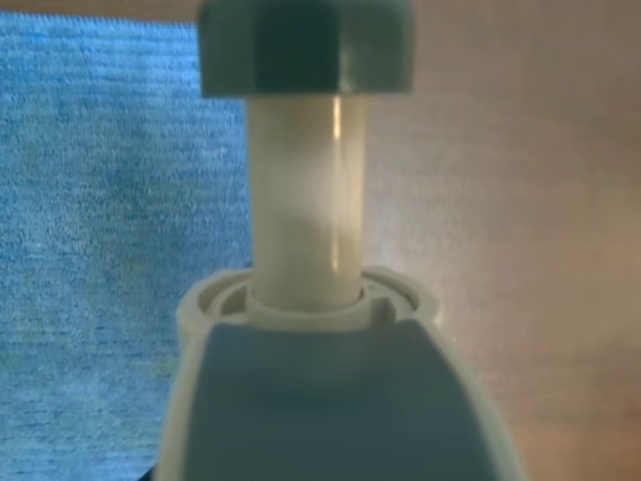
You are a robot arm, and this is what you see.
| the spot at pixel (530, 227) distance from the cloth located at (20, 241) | 12 in |
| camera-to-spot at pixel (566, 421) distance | 12 in |
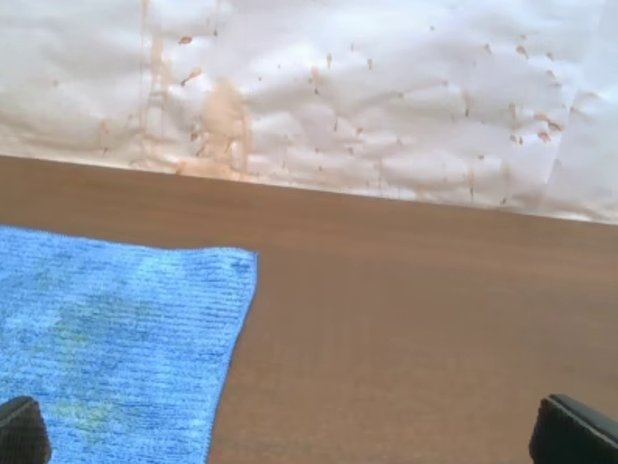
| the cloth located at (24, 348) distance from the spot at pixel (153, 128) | 13 in |
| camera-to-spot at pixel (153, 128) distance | 24 in |
